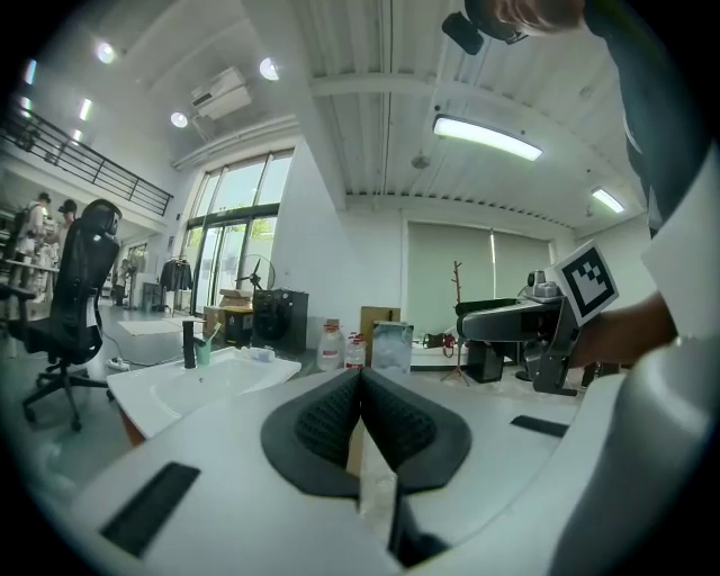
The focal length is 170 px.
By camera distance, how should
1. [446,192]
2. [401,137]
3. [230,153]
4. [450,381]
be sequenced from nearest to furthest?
[401,137] < [450,381] < [446,192] < [230,153]

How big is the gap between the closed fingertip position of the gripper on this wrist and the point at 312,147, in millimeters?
2285

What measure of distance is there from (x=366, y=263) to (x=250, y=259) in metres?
2.56

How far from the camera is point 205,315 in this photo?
2.41 m

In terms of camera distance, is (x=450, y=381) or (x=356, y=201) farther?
(x=356, y=201)

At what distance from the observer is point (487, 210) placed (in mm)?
2744

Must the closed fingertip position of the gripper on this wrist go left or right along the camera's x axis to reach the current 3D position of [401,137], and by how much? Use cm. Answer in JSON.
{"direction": "right", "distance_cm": 47.4}

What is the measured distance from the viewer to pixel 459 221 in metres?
2.78

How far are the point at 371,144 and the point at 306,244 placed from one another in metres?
1.93

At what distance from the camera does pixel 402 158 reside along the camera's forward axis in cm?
196.5

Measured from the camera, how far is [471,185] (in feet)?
7.48

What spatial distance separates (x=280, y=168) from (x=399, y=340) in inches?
187.31

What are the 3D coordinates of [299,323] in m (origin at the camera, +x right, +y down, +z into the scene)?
(-0.860, 0.513, 2.297)

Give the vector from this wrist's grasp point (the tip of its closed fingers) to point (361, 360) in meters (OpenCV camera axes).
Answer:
(0.002, 0.870, 1.927)

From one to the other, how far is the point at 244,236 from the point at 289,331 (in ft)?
9.27

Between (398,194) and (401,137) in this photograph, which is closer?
(401,137)

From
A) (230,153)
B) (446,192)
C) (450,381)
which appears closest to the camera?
(450,381)

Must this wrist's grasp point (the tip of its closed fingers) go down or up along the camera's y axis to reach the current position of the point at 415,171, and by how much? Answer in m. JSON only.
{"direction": "up", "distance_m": 1.788}

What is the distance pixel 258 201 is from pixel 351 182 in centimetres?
252.7

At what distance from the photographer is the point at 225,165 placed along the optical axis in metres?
3.77

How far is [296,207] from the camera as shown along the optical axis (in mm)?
3055

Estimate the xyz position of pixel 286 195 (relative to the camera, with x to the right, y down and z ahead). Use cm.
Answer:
(-153.8, -190.3, 310.8)

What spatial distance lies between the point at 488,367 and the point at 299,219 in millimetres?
4059

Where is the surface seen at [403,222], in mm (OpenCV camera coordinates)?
(753, -1156, 2870)

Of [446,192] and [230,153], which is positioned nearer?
[446,192]

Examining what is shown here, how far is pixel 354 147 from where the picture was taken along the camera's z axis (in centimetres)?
186.9

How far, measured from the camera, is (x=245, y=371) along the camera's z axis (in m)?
0.56
